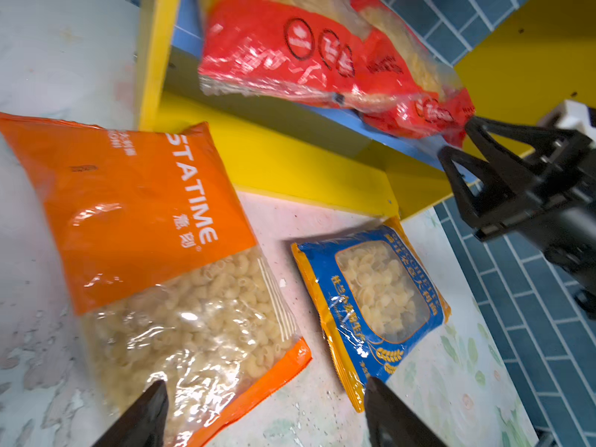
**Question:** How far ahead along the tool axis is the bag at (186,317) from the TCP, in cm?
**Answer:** That'd be 9.7 cm.

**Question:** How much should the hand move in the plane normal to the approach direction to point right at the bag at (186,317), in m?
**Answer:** Move the gripper 0.062 m to the left and 0.054 m down.

